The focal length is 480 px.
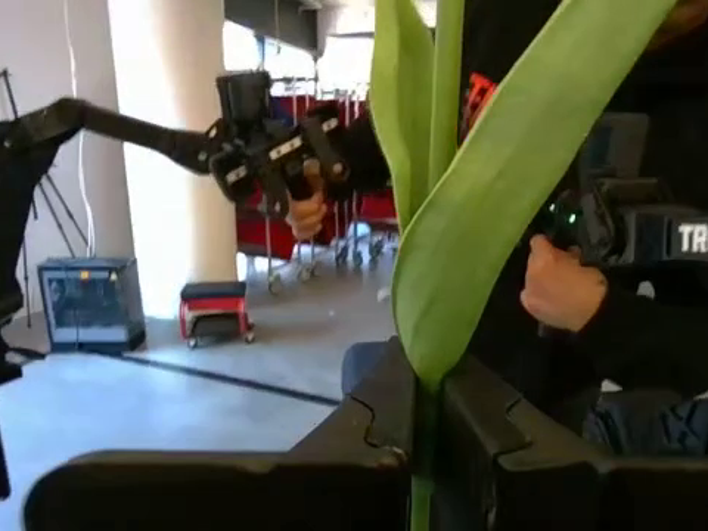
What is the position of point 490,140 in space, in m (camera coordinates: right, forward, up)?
(0.023, 0.078, 0.021)

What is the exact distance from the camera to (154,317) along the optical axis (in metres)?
3.643

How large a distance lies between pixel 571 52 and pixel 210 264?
11.944 feet

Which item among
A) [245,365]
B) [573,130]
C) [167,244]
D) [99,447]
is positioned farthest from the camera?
[167,244]

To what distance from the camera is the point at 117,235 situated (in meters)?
3.531

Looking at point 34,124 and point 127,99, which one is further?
point 127,99

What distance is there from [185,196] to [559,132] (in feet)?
11.608

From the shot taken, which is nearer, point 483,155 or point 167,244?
point 483,155

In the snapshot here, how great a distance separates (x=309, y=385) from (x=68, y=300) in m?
1.666

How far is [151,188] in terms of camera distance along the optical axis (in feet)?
11.104

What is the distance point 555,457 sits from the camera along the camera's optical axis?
0.054m

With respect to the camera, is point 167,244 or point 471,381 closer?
point 471,381

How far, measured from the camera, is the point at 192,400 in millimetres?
2565

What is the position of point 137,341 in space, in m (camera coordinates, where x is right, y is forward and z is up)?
(-1.446, 3.263, -0.510)

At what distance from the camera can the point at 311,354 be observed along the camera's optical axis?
3.094 m

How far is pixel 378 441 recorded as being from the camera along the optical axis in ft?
0.197

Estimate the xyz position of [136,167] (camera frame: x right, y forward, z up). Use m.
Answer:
(-1.503, 3.381, 0.678)

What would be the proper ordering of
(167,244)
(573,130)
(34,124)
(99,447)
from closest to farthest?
(573,130)
(34,124)
(99,447)
(167,244)

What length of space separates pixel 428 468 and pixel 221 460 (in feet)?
0.177

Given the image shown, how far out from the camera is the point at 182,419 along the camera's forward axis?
237.5cm

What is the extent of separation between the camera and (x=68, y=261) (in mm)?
3070

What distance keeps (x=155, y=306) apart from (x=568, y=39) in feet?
12.517

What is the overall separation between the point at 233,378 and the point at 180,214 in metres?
1.285
